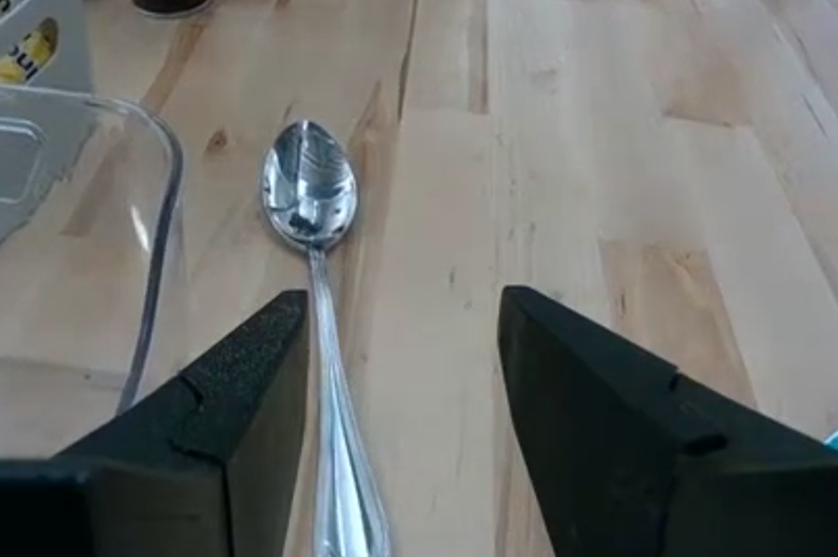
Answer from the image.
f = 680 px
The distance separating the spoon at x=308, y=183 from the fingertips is 165 mm.
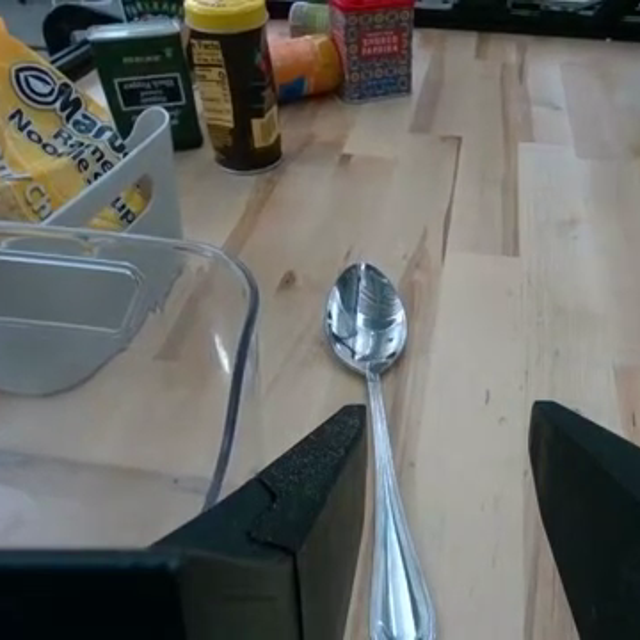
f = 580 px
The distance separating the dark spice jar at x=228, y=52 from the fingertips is 328 mm.
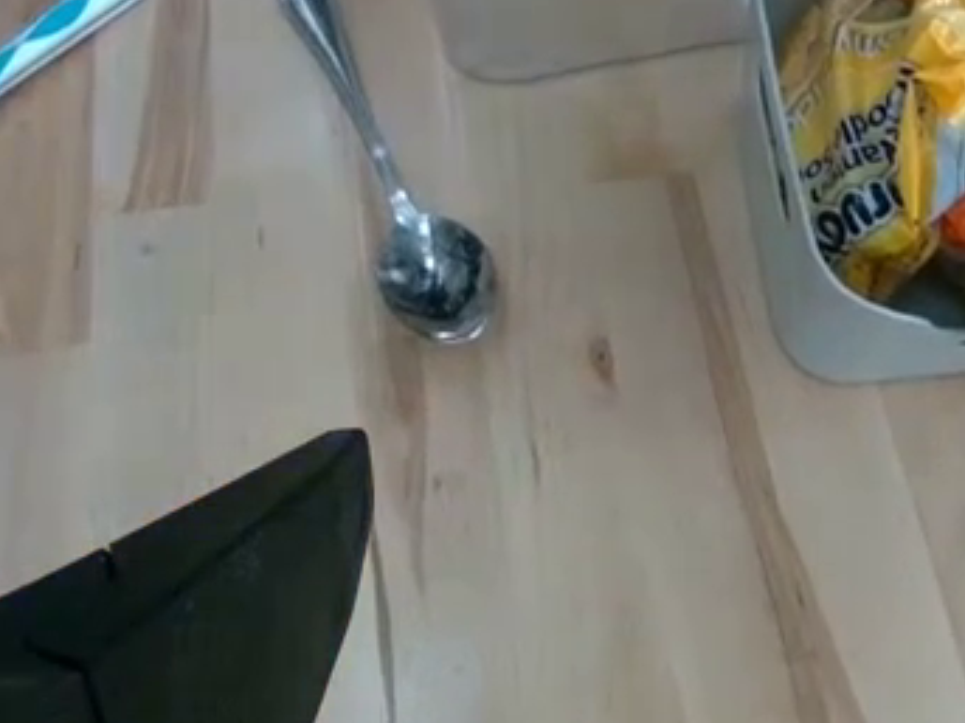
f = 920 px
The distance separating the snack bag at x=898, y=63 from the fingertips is 177 mm.
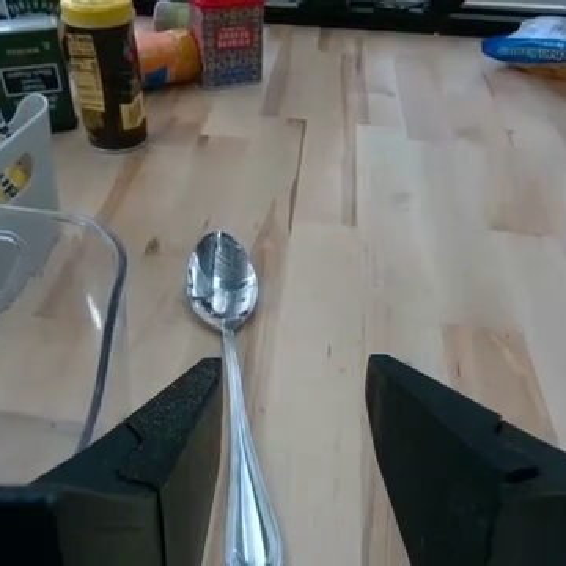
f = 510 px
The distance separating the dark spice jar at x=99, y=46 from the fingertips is 328 mm.
